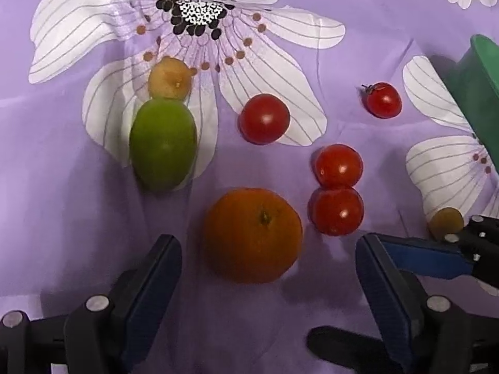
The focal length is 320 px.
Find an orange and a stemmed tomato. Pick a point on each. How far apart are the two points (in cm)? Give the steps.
Orange: pixel (253, 235), depth: about 11.9 cm
Stemmed tomato: pixel (382, 99), depth: about 23.3 cm
Offset across the image: about 11.9 cm
Depth offset = 23.3 - 11.9 = 11.4 cm
Total distance = sqrt(offset across the image^2 + depth offset^2) = sqrt(11.9^2 + 11.4^2) = 16.5 cm
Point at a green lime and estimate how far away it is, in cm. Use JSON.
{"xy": [163, 145], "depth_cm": 13.3}
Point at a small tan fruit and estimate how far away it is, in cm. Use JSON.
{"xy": [169, 79], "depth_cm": 16.2}
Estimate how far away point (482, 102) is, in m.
0.231
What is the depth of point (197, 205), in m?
0.152
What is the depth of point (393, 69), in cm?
26.4
